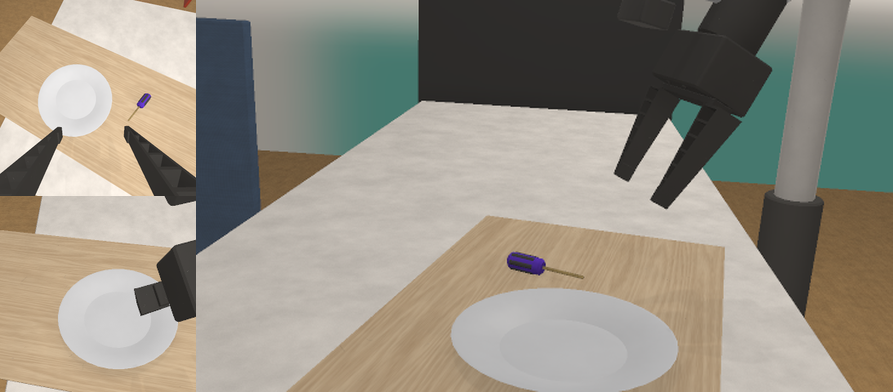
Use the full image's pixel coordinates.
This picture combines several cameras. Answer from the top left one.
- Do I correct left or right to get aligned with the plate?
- left
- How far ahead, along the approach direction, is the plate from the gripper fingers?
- 5.9 inches
